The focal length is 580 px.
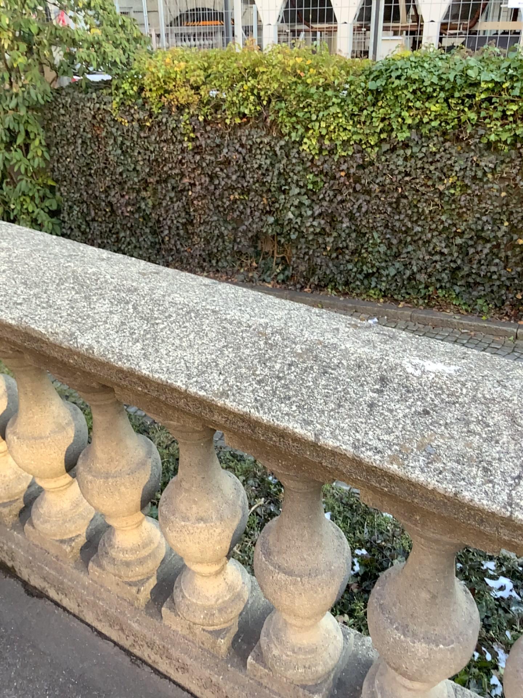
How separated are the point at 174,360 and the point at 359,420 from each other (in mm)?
309

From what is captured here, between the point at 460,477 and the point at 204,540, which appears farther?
the point at 204,540

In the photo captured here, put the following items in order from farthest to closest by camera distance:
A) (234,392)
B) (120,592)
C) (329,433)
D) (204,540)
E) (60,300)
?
(120,592)
(204,540)
(60,300)
(234,392)
(329,433)

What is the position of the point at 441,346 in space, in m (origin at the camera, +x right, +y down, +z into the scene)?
(0.29, 0.01, 0.94)

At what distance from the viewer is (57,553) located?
1637 mm

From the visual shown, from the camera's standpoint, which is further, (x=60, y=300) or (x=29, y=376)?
(x=29, y=376)

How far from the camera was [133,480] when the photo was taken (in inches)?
53.8

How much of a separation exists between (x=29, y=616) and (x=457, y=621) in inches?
48.6

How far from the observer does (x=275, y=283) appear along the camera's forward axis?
1211mm

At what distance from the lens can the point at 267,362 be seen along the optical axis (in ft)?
2.93

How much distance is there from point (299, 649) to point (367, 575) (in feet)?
5.38

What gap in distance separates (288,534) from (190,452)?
261mm

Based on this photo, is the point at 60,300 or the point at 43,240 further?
the point at 43,240

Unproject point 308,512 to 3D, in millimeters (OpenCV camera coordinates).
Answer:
(90, 325, 1102)

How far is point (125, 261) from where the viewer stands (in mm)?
1223

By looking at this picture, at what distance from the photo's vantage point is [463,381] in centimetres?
84

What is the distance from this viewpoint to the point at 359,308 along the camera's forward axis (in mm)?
1090

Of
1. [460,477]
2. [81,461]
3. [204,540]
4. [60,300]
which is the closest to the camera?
[460,477]

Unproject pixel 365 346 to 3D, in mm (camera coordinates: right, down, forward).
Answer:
(167, 8, 925)

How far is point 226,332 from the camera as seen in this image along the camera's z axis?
0.97 metres

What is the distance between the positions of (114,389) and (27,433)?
1.75ft

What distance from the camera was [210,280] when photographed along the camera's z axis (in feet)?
3.79

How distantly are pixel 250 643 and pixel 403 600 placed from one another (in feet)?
1.63
